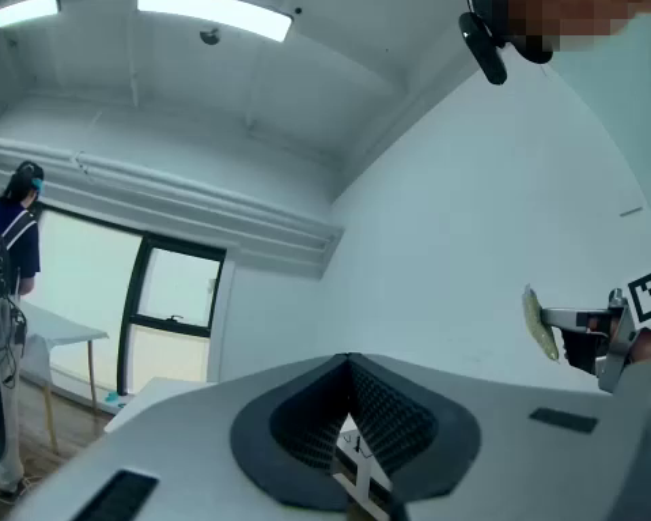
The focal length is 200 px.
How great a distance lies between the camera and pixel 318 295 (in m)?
2.201

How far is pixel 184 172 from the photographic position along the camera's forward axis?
68.14 inches

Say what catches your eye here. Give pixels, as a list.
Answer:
- scrubber (533,320)

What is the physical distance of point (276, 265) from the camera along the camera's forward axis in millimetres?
2097

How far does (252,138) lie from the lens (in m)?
2.121

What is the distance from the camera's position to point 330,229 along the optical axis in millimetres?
1916

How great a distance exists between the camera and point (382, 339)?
116.3 centimetres

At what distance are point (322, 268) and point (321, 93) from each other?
1.868 meters

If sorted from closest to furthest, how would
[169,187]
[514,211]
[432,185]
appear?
[514,211], [432,185], [169,187]

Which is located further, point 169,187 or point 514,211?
point 169,187

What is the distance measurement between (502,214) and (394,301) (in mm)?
721

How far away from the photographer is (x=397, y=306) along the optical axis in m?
1.111

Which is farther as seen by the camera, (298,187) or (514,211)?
(298,187)

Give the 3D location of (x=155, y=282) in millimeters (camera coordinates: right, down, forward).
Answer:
(-1732, 229, 1793)

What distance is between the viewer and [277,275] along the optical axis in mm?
2083

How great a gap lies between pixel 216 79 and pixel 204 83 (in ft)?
0.508

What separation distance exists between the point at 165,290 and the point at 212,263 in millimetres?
566

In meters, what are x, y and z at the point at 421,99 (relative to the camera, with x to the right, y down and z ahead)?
(0.810, -1.393, 1.373)
